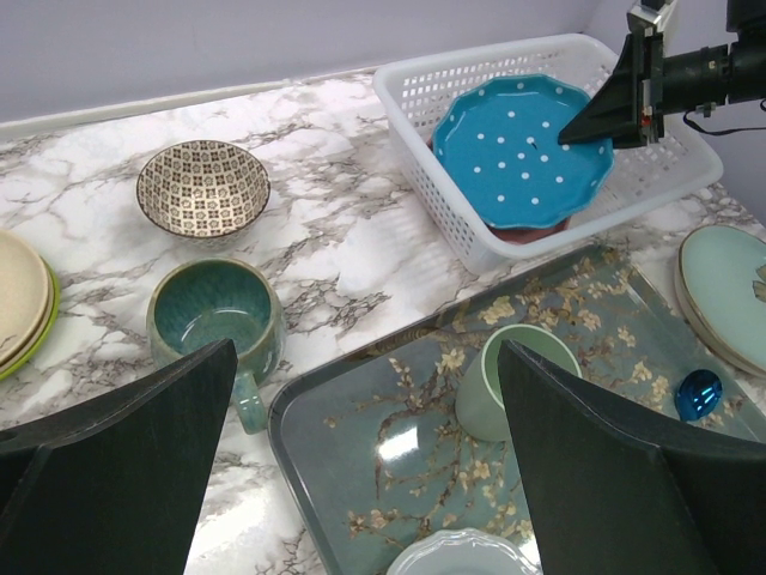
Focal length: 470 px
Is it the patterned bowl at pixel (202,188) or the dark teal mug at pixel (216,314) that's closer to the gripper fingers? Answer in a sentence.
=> Between the patterned bowl at pixel (202,188) and the dark teal mug at pixel (216,314), my fingertips are closest to the dark teal mug.
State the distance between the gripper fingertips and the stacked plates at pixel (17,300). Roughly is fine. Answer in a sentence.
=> The Euclidean distance from the gripper fingertips to the stacked plates at pixel (17,300) is 39 cm.
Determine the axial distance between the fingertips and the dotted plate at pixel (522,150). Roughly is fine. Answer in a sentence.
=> The gripper's remaining advance to be level with the dotted plate at pixel (522,150) is 37 cm.
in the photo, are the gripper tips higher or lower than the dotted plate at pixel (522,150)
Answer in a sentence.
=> In the photo, the gripper tips appear lower than the dotted plate at pixel (522,150).
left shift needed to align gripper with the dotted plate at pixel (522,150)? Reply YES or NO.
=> NO
